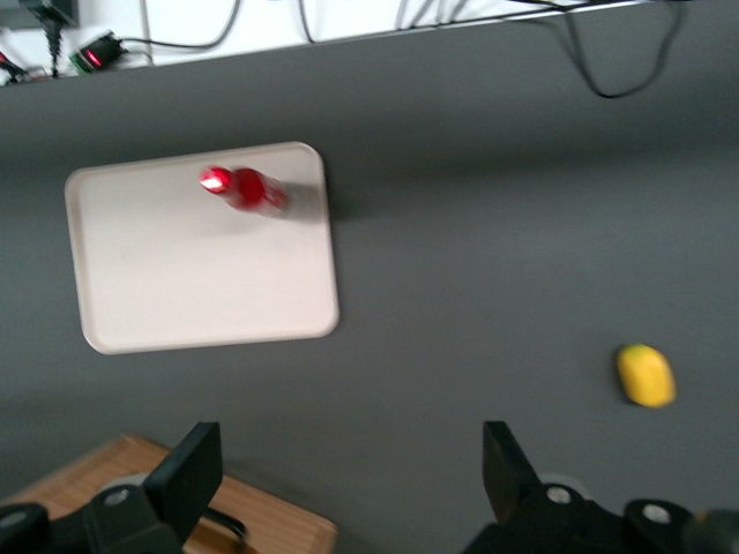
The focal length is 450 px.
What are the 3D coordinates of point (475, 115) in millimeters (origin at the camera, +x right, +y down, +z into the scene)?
(132, -214, 587)

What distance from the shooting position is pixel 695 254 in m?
0.57

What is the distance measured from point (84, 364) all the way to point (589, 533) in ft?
2.42

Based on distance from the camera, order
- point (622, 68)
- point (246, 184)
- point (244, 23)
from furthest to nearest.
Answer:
1. point (244, 23)
2. point (622, 68)
3. point (246, 184)

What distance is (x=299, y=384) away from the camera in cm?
62.5

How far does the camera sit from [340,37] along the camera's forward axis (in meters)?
0.60

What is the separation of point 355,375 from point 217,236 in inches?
10.81

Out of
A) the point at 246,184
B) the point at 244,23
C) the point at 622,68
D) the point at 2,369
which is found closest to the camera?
the point at 246,184

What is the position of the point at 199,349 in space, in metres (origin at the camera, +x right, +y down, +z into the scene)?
(-0.252, 0.103, 0.635)

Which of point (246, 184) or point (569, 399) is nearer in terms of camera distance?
point (246, 184)

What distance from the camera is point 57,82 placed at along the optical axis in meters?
0.63

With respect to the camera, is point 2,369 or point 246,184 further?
point 2,369

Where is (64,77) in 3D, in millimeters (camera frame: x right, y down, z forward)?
(-444, -285, 629)

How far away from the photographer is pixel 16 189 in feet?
2.12

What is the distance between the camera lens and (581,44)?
1.875 ft

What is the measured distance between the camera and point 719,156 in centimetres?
56.5

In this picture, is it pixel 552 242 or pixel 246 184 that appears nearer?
pixel 246 184

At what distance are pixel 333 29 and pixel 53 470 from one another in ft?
2.50

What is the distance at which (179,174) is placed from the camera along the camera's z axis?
624 millimetres

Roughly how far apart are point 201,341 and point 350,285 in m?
0.23

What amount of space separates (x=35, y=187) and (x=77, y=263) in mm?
128

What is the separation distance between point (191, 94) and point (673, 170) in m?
0.66

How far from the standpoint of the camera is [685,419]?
0.58 metres
